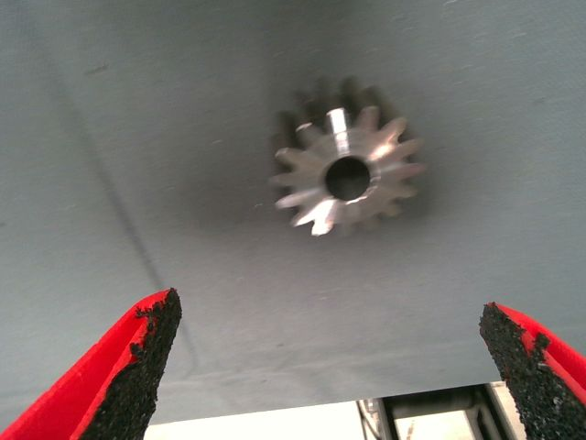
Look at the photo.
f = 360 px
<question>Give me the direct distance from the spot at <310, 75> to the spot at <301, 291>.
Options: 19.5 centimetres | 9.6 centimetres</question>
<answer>9.6 centimetres</answer>
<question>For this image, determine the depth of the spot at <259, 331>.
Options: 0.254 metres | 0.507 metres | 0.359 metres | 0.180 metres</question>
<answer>0.180 metres</answer>
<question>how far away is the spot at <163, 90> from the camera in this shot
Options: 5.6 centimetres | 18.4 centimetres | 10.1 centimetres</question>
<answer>10.1 centimetres</answer>
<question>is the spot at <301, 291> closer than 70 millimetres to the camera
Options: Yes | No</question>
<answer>No</answer>
